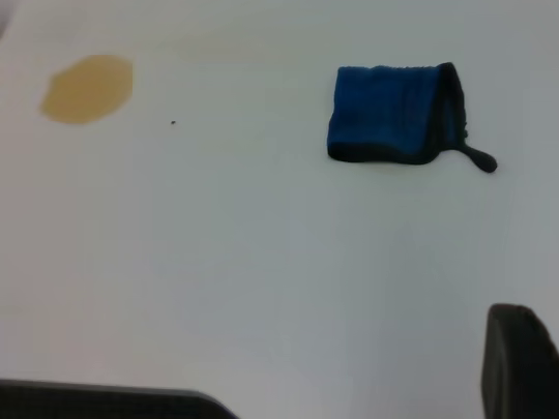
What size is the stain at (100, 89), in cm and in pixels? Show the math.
True size ≈ 6.7 cm
Endpoints: (50, 89), (131, 89)
Size in pixels = 131 - 50 = 81 px
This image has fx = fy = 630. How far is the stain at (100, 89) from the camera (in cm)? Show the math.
Distance = focal length × true size / size in pixels = 630 × 6.7 / 81 = 52.1 cm
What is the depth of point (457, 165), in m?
0.432
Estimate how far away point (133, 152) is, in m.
0.470
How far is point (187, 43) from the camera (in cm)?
52.5
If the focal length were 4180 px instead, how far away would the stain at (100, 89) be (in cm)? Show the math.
Distance = focal length × true size / size in pixels = 4180 × 6.7 / 81 = 345.8 cm
